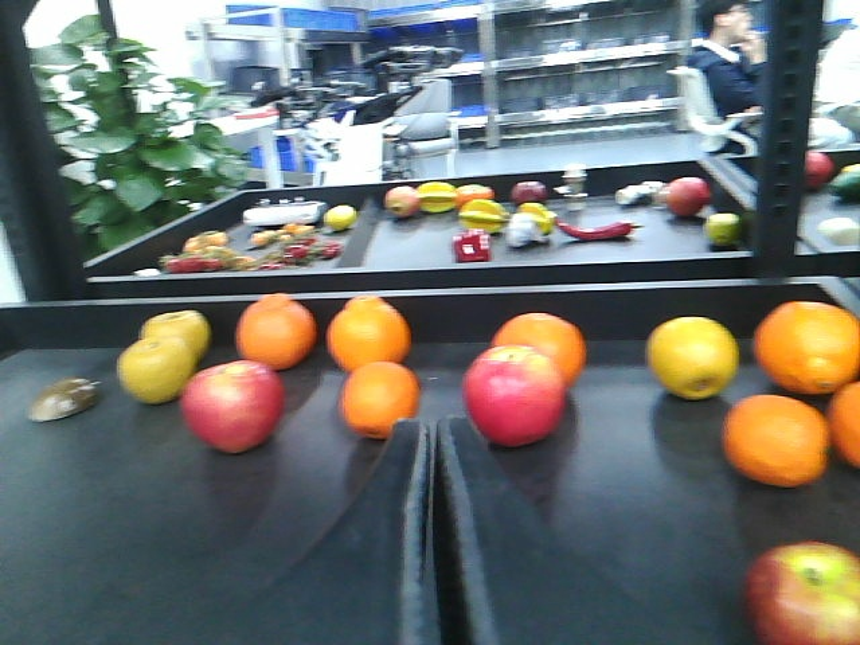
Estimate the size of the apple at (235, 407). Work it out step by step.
Real size ≈ 9.0 cm
Endpoints: (221, 365), (249, 449)
Apparent size = √((249 − 221)² + (449 − 365)²) = 89 px
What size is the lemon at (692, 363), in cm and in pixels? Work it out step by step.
Real size ≈ 8.7 cm
Endpoints: (692, 316), (692, 399)
Apparent size = 399 − 316 = 83 px
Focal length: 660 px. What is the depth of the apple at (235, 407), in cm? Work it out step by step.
Depth = focal length × real size / apparent size = 660 × 9.0 / 89 = 66.7 cm
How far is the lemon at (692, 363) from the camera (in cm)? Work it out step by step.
Depth = focal length × real size / apparent size = 660 × 8.7 / 83 = 69.2 cm
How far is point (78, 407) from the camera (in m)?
0.812
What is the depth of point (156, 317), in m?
0.915
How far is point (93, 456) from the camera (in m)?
0.712
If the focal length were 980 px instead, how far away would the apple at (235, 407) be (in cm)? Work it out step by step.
Depth = focal length × real size / apparent size = 980 × 9.0 / 89 = 99.1 cm
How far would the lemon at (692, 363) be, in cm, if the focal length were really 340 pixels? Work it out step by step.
Depth = focal length × real size / apparent size = 340 × 8.7 / 83 = 35.6 cm
